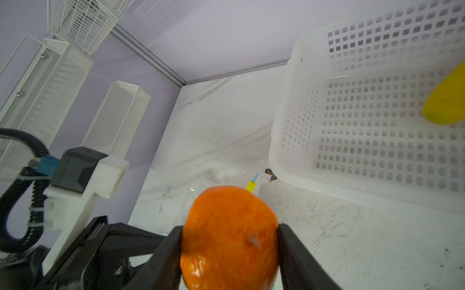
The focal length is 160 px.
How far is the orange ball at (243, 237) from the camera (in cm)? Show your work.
Real size ≈ 4.9 cm
Opposite edges: (182, 237), (277, 237)
Size in pixels = 277 - 182 = 95 px
Depth = focal length · real size / size in pixels = 160 · 4.9 / 95 = 8.3 cm
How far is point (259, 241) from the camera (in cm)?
8.0
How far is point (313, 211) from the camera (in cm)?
28.6
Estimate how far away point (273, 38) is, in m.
0.41
